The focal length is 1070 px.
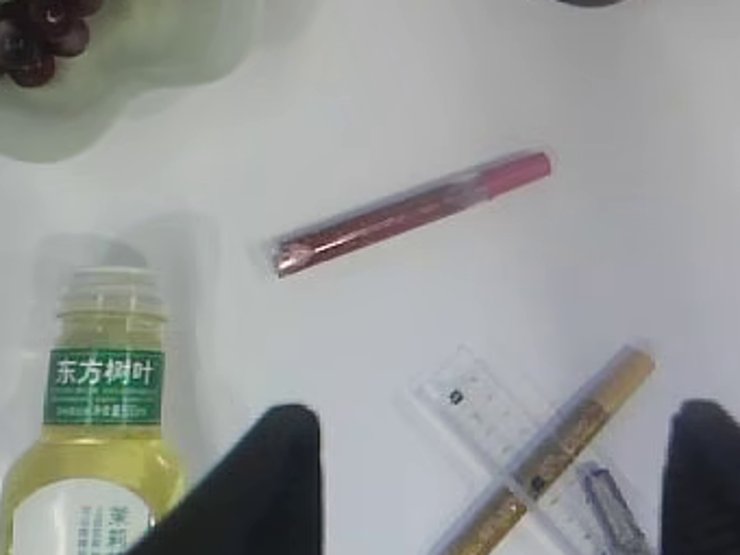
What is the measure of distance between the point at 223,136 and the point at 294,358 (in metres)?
0.101

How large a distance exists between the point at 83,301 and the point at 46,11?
0.115 m

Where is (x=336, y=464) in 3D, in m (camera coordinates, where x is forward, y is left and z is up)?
(0.457, 0.013, -0.077)

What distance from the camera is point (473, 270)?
1.563 feet

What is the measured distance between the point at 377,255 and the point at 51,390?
0.470 ft

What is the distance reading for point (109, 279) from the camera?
40.9cm

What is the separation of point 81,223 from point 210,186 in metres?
0.053

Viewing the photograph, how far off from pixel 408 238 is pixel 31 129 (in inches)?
6.27

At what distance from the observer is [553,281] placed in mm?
480

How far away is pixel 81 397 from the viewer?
399 mm

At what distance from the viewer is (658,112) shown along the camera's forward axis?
1.638 ft

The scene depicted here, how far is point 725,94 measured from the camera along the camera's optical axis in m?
0.505

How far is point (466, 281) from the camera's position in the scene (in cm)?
47.5

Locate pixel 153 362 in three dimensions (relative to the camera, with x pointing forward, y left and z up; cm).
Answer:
(41.2, 8.0, -3.1)

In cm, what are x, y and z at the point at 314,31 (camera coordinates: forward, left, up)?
(48.2, 2.5, 11.1)

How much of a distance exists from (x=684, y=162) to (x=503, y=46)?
103 millimetres

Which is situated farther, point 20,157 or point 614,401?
point 614,401

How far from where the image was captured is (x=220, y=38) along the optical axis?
1.431 feet

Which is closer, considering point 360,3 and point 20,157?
point 20,157

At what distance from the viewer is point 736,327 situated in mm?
490
